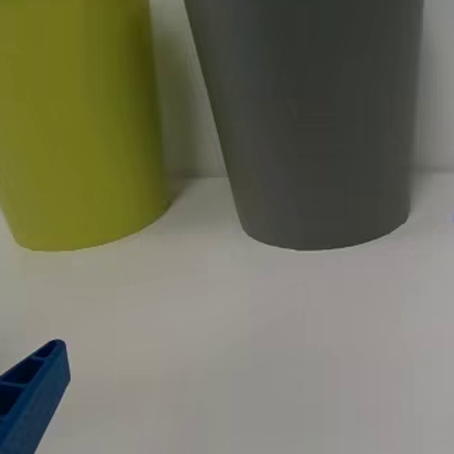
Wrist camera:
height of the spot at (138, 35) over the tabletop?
Its height is 17.6 cm.
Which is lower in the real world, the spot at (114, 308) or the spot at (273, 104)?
It's the spot at (114, 308).
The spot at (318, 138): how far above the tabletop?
Its height is 9.5 cm.
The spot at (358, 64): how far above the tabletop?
Its height is 14.7 cm.
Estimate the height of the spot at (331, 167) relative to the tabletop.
It's 7.1 cm up.
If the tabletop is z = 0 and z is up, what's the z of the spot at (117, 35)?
Its height is 18.0 cm.
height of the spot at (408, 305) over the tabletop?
Its height is 0.0 cm.
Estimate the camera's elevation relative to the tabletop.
It's 21.3 cm up.
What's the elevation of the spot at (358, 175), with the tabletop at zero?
It's 6.1 cm up.
